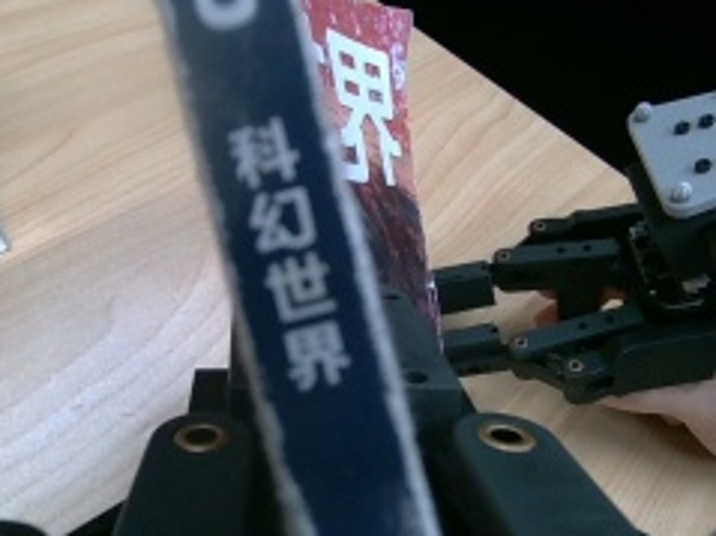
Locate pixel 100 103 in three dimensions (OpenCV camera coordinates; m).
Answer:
(-0.138, -0.089, 0.336)

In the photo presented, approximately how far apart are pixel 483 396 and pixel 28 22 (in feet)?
1.06

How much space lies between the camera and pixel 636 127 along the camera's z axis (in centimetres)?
24.6

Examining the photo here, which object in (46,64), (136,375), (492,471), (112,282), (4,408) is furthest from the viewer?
(46,64)

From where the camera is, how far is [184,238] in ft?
0.98

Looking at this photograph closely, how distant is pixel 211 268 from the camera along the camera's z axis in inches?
11.58

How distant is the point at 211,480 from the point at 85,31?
0.38 meters

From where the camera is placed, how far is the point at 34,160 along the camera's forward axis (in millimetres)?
297

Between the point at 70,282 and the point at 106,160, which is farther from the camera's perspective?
the point at 106,160

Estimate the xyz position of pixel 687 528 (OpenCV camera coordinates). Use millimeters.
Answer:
(138, 112, 297)

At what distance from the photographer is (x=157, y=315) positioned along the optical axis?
268 mm

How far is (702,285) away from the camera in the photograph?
25.2 centimetres

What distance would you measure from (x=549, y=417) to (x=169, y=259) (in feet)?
0.61

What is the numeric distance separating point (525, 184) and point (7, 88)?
0.990ft

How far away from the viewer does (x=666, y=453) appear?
319 mm

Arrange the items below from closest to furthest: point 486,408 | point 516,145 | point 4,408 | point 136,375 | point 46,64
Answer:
1. point 4,408
2. point 136,375
3. point 486,408
4. point 46,64
5. point 516,145

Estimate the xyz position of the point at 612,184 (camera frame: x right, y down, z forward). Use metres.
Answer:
(0.159, -0.053, 0.448)

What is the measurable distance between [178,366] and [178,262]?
0.180ft

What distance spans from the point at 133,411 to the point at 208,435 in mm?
180

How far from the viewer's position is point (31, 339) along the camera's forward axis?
240mm

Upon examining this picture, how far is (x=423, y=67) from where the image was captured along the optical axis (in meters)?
0.46

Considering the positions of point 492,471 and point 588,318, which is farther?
point 588,318
